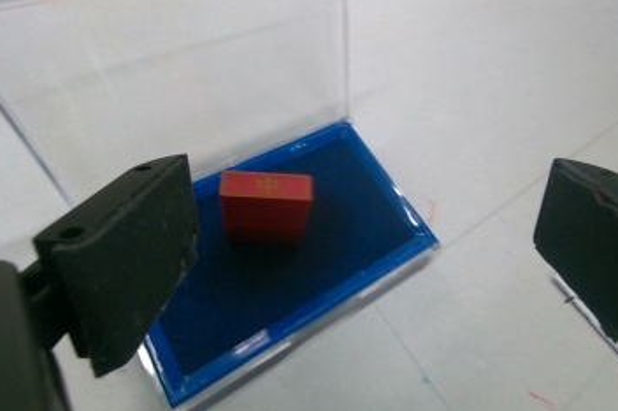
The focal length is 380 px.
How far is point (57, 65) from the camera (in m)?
0.210
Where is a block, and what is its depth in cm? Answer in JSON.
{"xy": [265, 206], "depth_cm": 14.3}
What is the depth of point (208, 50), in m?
0.235
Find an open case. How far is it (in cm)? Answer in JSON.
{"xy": [390, 187], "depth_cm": 19.5}
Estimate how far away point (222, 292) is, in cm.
15.7
